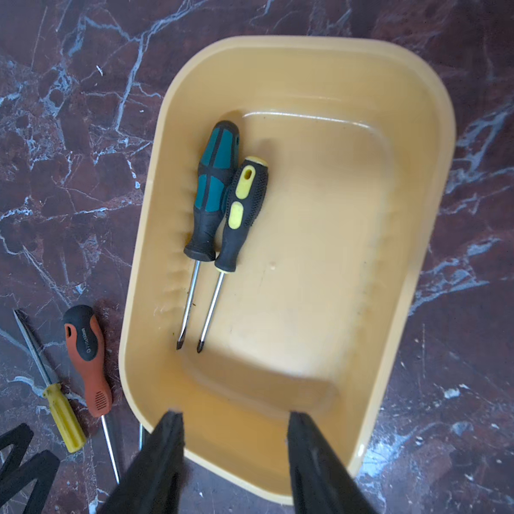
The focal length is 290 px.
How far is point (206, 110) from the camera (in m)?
0.21
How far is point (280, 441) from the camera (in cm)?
21.0
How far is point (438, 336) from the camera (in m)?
0.20
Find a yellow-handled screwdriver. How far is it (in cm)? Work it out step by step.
Location: (64, 418)
Edge pixels: (15, 310), (79, 449)
Apparent span = √((79 − 15)² + (449 − 310)²) = 153 px
True span ≈ 16.2 cm
Depth = focal length × true span ÷ apparent span = 290 × 16.2 ÷ 153 = 30.7 cm
